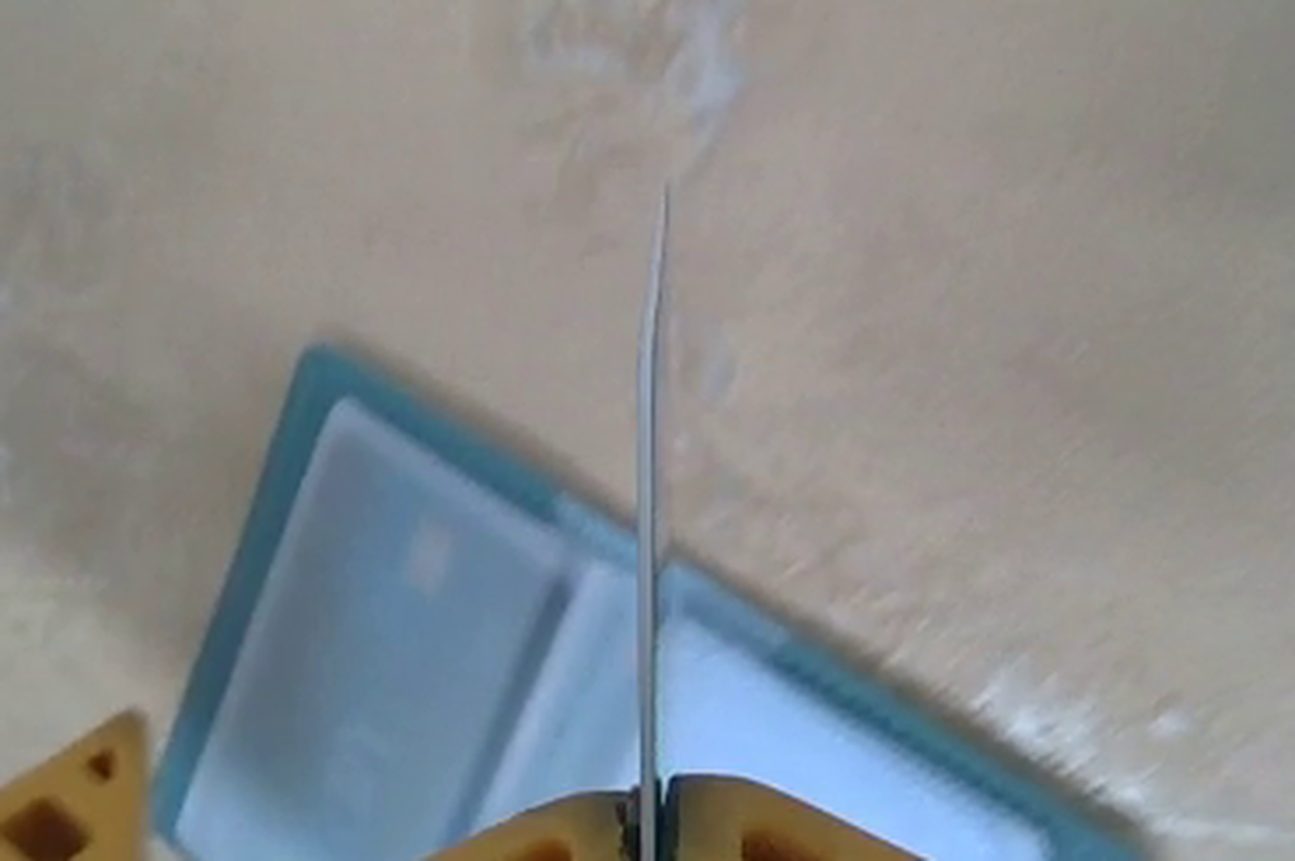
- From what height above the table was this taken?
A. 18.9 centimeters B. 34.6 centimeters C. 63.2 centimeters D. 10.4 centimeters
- A. 18.9 centimeters
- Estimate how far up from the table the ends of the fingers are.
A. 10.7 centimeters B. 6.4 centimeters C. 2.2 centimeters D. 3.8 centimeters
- A. 10.7 centimeters
